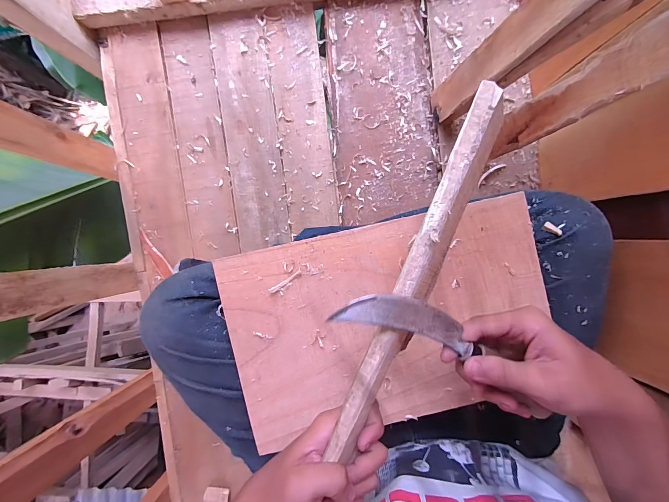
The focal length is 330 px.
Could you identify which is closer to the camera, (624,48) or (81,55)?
(624,48)

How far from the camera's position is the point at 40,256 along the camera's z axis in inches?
28.55

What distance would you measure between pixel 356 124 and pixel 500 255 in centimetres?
33.7

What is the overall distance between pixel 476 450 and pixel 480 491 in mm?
41

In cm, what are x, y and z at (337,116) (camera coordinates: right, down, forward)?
(0.5, -22.9, 56.4)

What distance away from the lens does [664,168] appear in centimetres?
33.3

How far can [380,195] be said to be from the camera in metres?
0.567

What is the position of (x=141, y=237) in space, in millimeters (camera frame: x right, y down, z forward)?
(-337, -24, 578)

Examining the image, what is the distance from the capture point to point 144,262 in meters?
0.582

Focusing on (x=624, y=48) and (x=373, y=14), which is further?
(x=373, y=14)

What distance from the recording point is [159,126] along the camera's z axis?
0.568 metres

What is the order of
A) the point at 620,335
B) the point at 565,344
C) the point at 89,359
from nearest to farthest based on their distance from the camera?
the point at 565,344 → the point at 620,335 → the point at 89,359

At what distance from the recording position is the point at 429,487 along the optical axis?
320 mm

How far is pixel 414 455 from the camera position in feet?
1.168

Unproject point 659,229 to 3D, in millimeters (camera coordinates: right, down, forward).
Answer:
(352, -23, 358)

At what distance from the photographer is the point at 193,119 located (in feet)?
1.867

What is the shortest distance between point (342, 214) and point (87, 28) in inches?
20.65

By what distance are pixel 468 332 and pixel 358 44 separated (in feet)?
1.667

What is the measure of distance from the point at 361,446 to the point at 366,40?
0.585 metres

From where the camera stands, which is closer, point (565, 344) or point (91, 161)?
point (565, 344)

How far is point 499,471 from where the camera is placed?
1.132 feet

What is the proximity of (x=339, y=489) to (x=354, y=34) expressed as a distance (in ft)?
2.037

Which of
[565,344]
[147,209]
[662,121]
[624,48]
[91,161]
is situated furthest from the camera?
[147,209]
